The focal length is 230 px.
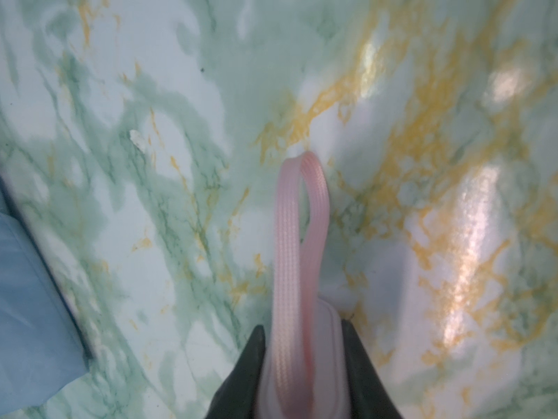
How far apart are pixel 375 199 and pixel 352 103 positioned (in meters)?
0.034

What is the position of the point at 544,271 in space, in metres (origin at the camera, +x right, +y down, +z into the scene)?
(0.088, 0.019, 0.073)

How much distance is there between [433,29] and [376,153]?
3.7cm

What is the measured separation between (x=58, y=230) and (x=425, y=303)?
0.224 metres

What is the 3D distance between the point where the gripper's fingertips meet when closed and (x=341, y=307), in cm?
2.5

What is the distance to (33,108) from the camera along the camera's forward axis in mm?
145

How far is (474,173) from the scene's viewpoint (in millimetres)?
73

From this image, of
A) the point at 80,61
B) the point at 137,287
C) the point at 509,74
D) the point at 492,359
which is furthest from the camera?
the point at 137,287

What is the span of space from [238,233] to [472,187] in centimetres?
9.5

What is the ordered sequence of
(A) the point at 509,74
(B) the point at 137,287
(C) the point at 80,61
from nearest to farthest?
(A) the point at 509,74
(C) the point at 80,61
(B) the point at 137,287

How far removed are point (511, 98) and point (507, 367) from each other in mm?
90

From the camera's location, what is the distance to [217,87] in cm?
9.9

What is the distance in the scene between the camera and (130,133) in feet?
0.406

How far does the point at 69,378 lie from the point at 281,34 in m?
0.252

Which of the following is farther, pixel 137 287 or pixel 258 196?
pixel 137 287

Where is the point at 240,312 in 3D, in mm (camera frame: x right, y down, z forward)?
(-20, 51, 127)

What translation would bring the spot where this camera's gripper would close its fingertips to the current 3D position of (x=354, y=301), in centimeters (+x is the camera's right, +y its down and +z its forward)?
(2.7, -1.2, 0.5)

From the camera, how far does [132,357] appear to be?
177 millimetres

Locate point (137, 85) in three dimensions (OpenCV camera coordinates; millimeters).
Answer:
(-67, -55, 114)

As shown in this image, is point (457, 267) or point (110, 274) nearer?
point (457, 267)

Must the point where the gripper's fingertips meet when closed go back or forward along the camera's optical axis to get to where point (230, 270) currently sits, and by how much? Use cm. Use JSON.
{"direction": "forward", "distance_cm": 2.6}

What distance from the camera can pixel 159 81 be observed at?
4.29 inches

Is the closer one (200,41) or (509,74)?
(509,74)

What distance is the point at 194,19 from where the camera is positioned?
96 millimetres

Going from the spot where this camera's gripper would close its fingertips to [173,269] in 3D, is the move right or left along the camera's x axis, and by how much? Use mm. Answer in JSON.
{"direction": "left", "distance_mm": 66}

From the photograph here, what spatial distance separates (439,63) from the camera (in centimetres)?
6.9

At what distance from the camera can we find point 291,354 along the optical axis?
0.205ft
